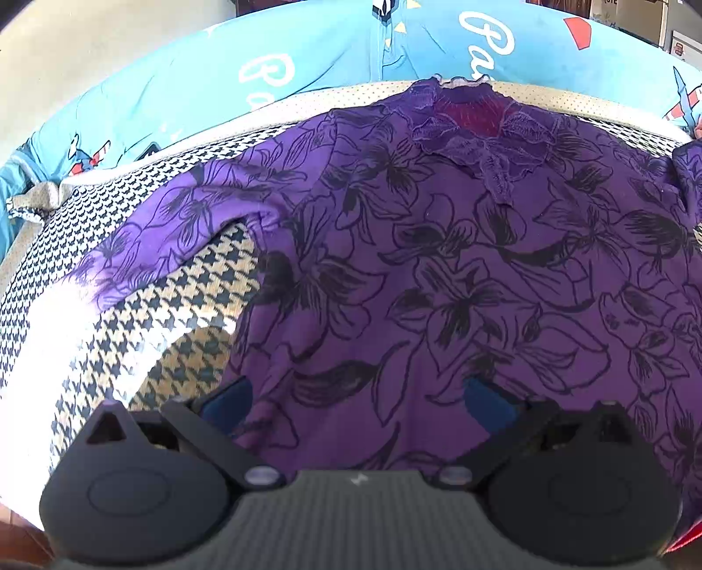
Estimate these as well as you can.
The blue printed bedsheet at (x=329, y=48) is less than 20cm from camera, true? (yes/no)
=> No
What's the z-distance of the spot at (x=276, y=177) from the camera in cm? Just the number.
=> 31.0
in the picture how much farther away the spot at (x=126, y=153) is than the spot at (x=128, y=415)
Use cm. Just the number.
=> 32.5
Could you tell me how far apart the blue printed bedsheet at (x=329, y=48) and the spot at (x=276, y=177) really are in cm? Just the number.
=> 23.2
I want to know how far the spot at (x=348, y=290) is from the spot at (x=128, y=415). Use cm. Just the number.
=> 17.0
